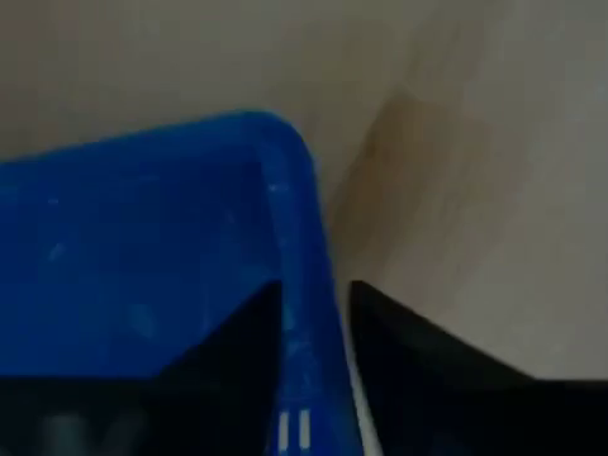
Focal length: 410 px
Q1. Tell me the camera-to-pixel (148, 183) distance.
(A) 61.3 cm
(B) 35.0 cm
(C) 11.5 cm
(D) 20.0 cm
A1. C

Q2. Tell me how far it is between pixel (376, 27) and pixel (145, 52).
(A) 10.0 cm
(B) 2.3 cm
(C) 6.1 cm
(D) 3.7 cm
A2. C

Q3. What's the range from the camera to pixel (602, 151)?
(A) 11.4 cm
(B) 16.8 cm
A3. A

